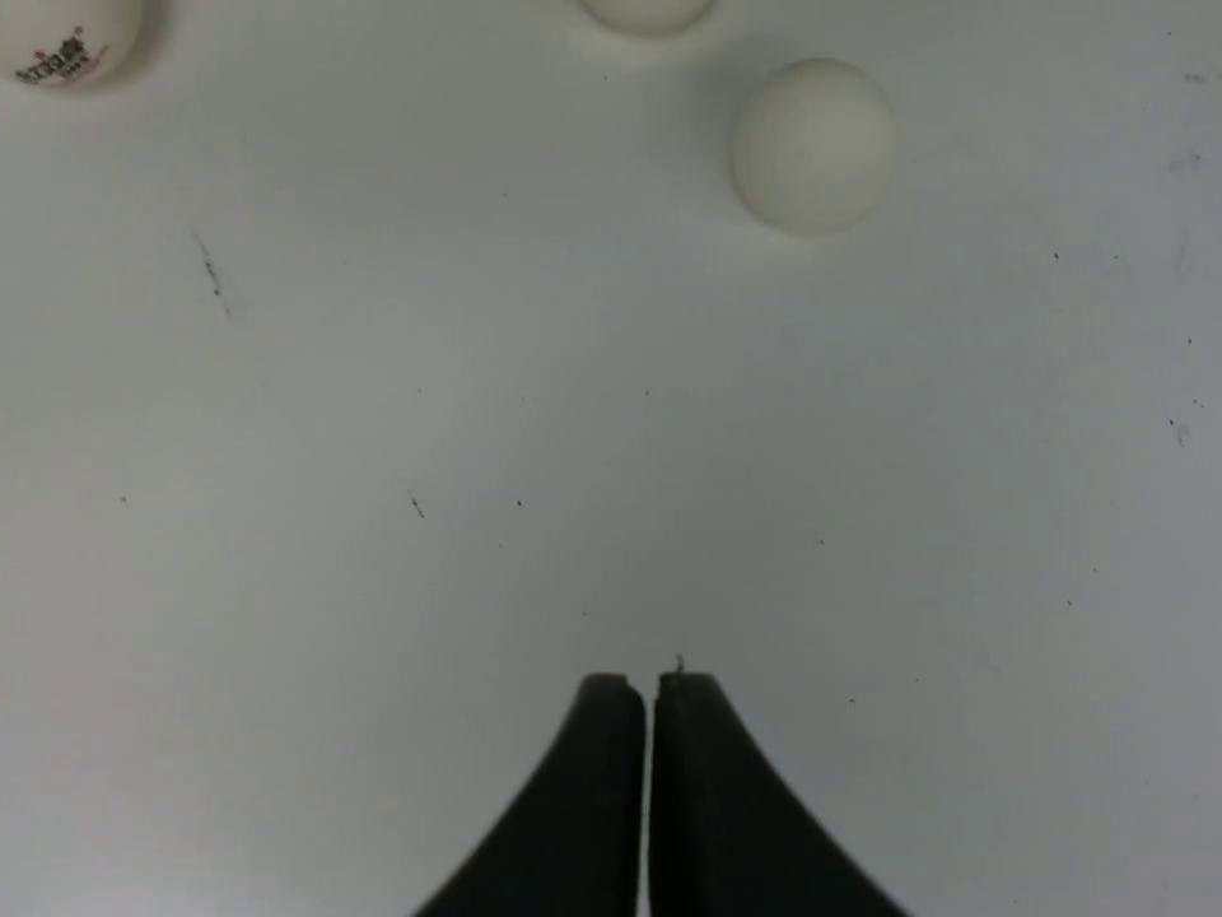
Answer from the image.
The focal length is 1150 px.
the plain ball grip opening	39 mm
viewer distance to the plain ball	267 mm
